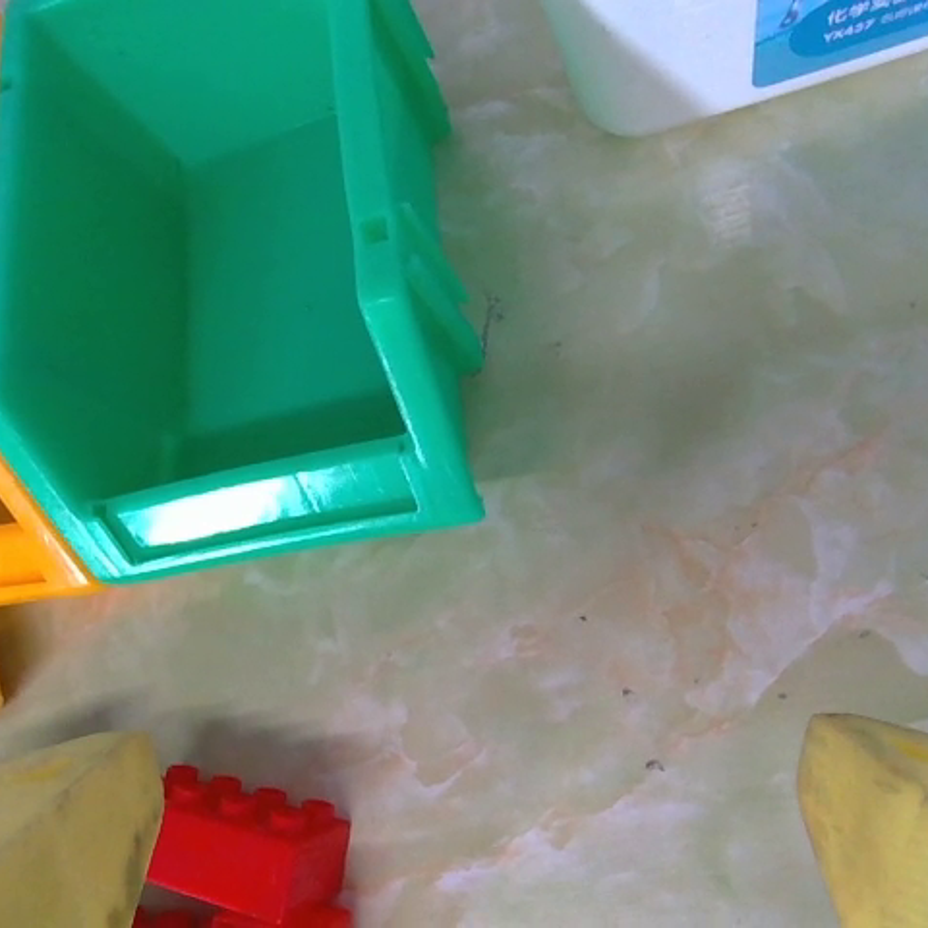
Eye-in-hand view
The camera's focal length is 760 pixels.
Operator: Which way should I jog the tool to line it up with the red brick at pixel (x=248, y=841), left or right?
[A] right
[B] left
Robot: B
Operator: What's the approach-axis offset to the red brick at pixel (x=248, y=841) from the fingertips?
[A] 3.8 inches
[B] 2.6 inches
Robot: B
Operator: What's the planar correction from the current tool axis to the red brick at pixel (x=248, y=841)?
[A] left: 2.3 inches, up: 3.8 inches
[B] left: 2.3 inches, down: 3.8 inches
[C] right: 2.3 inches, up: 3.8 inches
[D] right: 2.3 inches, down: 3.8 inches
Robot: B
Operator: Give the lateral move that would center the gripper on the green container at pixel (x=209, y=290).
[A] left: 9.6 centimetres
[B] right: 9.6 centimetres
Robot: A
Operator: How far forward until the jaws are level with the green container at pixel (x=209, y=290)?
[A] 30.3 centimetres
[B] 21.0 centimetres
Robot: B
